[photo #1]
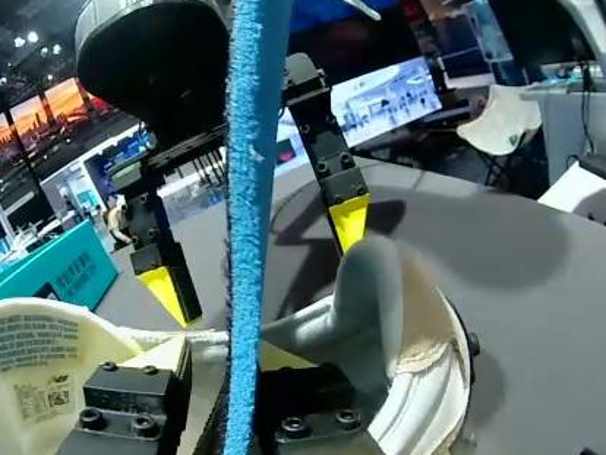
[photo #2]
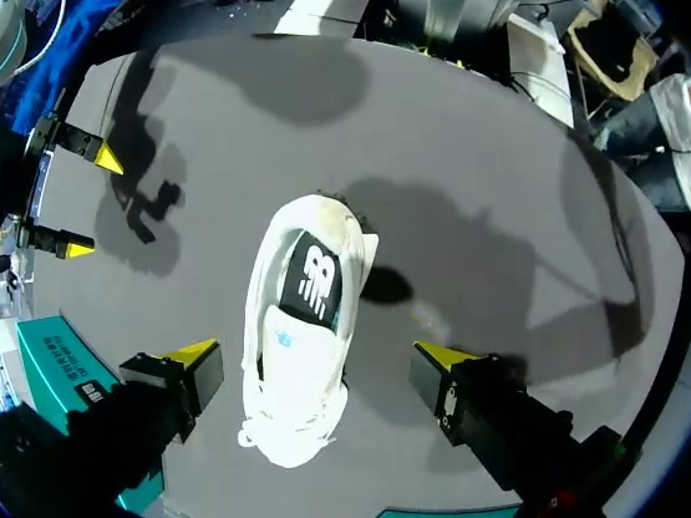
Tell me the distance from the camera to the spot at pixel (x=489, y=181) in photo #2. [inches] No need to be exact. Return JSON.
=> {"estimate_in": 10}
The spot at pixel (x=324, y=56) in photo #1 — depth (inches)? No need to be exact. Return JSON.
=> {"estimate_in": 95}
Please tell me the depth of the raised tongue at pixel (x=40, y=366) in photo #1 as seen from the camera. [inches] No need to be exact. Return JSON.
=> {"estimate_in": 3}
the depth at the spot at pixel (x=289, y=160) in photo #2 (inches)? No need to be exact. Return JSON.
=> {"estimate_in": 11}
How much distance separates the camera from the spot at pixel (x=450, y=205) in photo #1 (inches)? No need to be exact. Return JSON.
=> {"estimate_in": 14}
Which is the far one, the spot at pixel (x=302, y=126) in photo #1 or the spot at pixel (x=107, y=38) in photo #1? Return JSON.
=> {"estimate": "spot at pixel (x=302, y=126) in photo #1"}
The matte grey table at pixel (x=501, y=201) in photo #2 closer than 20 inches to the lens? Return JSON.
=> {"estimate": true}
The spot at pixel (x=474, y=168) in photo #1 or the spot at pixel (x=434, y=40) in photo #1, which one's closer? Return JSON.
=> {"estimate": "spot at pixel (x=474, y=168) in photo #1"}
